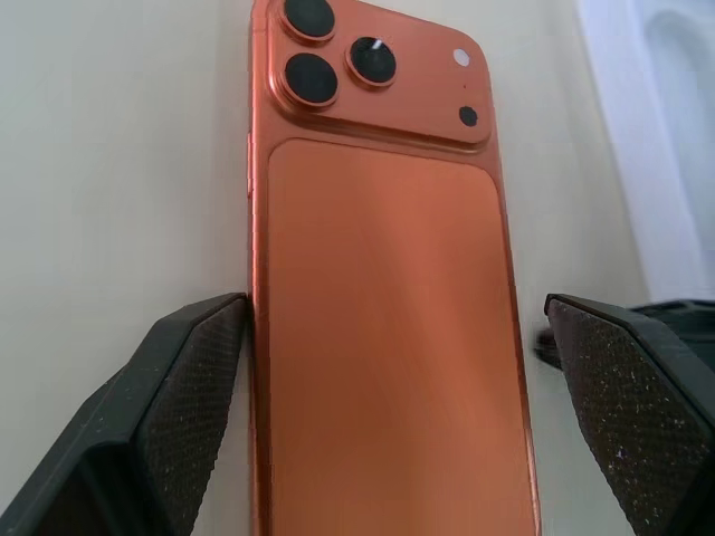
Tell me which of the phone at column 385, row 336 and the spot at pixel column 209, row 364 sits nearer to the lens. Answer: The nearer one is the spot at pixel column 209, row 364.
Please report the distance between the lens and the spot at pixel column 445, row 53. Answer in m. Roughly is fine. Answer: The depth is 0.12 m.
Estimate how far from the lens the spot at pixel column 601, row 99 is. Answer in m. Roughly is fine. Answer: It's about 0.18 m away.
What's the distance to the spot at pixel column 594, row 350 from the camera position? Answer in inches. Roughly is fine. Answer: The camera is 3 in from the spot at pixel column 594, row 350.
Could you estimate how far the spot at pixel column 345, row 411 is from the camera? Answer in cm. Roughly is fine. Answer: About 9 cm from the camera.
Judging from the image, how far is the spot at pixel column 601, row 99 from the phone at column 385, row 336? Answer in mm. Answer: The distance is about 145 mm.
